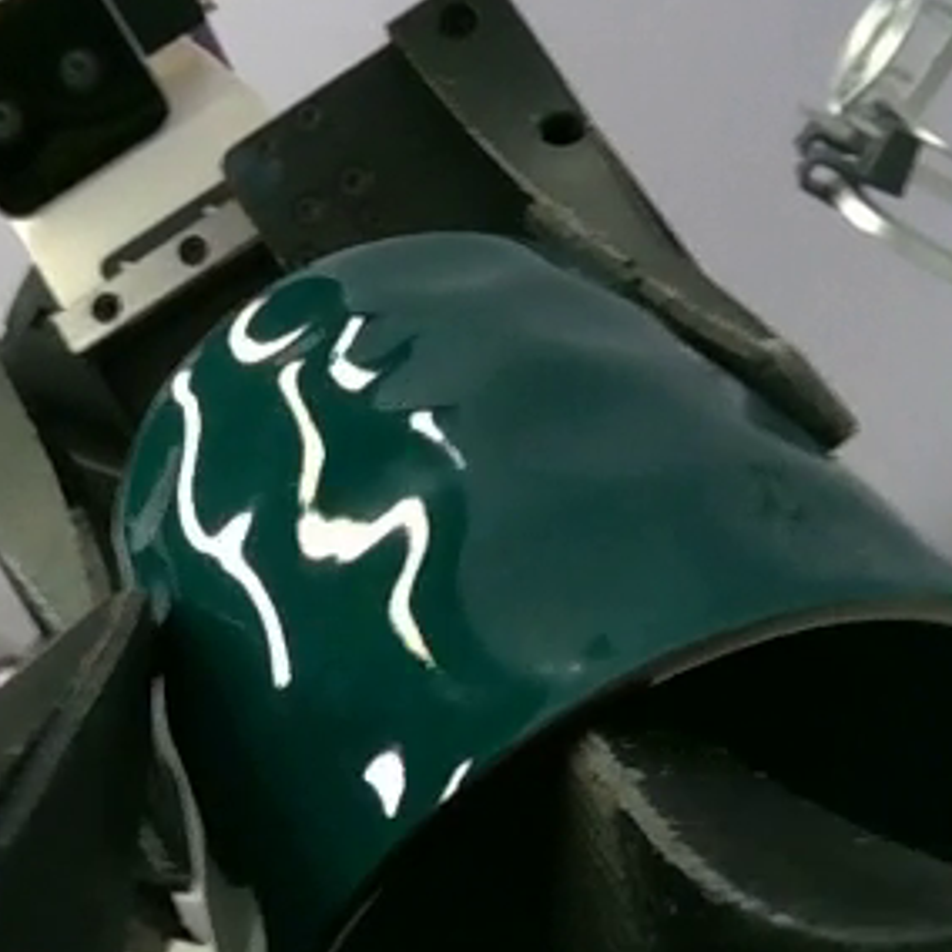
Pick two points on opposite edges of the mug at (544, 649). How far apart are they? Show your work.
Actual span ≈ 7.4 cm
Edge pixels: (207, 870), (835, 459)
Span in the image = √((835 − 207)² + (870 − 459)²) = 751 px
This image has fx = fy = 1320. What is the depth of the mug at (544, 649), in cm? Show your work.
Depth = focal length × actual span ÷ span in the image = 1320 × 7.4 ÷ 751 = 13.0 cm
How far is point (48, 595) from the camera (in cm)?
20.0
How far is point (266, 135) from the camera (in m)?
0.244
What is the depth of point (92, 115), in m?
0.256
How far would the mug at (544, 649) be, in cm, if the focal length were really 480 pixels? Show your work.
Depth = focal length × actual span ÷ span in the image = 480 × 7.4 ÷ 751 = 4.7 cm
